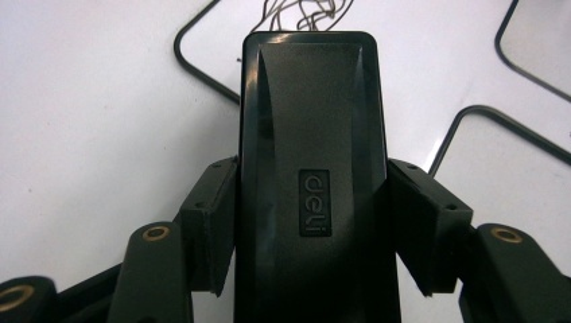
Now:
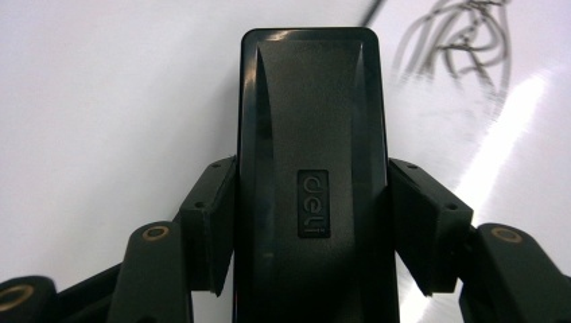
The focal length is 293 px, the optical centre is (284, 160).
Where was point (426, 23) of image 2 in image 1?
out of view
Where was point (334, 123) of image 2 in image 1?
moved
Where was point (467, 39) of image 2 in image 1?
out of view
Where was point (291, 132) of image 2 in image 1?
moved
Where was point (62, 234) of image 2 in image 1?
[14, 44]
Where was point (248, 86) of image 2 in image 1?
moved
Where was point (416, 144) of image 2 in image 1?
[298, 17]
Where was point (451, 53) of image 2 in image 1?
out of view
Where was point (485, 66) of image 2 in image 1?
out of view
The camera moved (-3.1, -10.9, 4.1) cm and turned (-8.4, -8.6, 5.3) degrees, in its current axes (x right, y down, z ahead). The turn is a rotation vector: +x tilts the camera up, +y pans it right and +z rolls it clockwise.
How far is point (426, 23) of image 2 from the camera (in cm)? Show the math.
Match in image 1: out of view, so can't triangulate
Estimated depth ≈ 13.3 cm
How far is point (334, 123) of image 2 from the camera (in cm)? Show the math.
Match in image 1: it moved, so can't triangulate
Estimated depth ≈ 8.4 cm
